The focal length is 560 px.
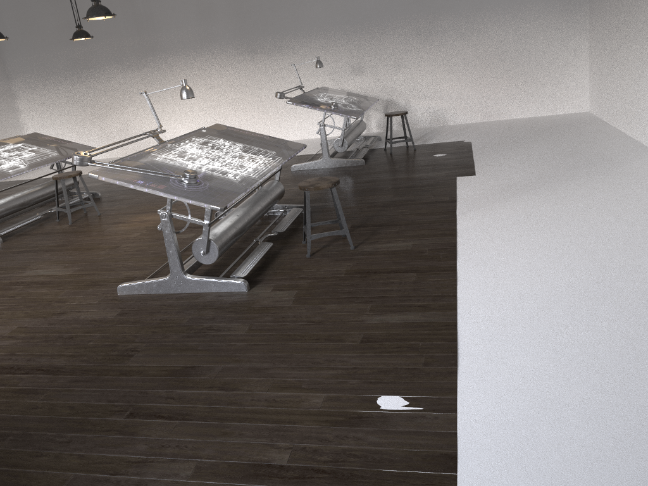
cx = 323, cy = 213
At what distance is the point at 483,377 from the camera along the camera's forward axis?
2454 millimetres

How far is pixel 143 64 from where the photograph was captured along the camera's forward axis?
10169 mm

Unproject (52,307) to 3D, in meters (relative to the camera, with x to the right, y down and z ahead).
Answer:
(-1.89, 0.65, 3.89)

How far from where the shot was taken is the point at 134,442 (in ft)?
7.65

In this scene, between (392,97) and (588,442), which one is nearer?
(588,442)

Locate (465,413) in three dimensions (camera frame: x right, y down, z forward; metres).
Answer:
(0.56, 0.80, 2.24)

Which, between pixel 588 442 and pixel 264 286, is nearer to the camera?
pixel 588 442

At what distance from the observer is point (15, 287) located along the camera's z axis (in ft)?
14.4

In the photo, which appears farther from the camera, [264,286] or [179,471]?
[264,286]

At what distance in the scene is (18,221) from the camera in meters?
6.61

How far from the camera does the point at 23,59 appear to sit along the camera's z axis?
35.0ft

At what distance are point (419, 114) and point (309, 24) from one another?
2.36 m

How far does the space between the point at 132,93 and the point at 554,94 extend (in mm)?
7347

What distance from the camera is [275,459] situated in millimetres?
2123

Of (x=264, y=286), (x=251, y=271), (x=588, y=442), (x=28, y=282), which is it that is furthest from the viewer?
(x=28, y=282)

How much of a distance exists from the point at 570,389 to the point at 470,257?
1537 mm

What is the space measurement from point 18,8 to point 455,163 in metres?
8.78

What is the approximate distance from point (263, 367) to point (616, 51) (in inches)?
256

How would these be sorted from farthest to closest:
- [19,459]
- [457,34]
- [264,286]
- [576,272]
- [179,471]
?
[457,34]
[264,286]
[576,272]
[19,459]
[179,471]

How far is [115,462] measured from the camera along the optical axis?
87.7 inches

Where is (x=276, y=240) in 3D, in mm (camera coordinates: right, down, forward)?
(-396, 225, 4650)

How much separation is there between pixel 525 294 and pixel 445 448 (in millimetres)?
1350

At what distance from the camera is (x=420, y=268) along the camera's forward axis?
3692 millimetres
